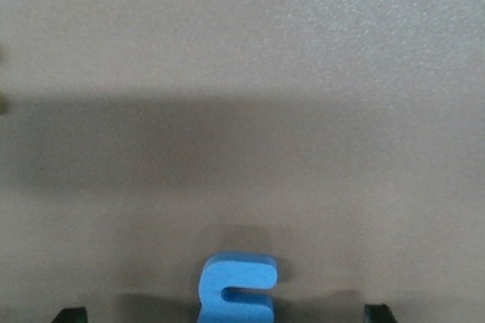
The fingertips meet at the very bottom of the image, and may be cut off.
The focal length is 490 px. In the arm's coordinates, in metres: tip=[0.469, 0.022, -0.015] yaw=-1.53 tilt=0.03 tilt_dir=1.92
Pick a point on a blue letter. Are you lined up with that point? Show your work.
Blue letter: at (235, 313)
Spot straight below the gripper: (227, 316)
Offset right in the picture ≈ 0.003 m
Offset up in the picture ≈ 0.008 m
Picture right, in the arm's axes = (cos(yaw), sin(yaw)) = (cos(-1.53), sin(-1.53)) = (0.041, -0.999)
Picture up, in the arm's axes = (-sin(yaw), cos(yaw)) = (0.999, 0.041)
Move = offset right * picture right + offset up * picture up = 0.003 * (0.041, -0.999) + 0.008 * (0.999, 0.041) = (0.008, -0.003) m
New position = tip + move = (0.469, 0.022) + (0.008, -0.003) = (0.477, 0.019) m
Length of the move = sqrt(0.008^2 + (-0.003)^2) = 0.009 m
Lined up (within 0.02 m)? 0.009 < 0.02, so yes
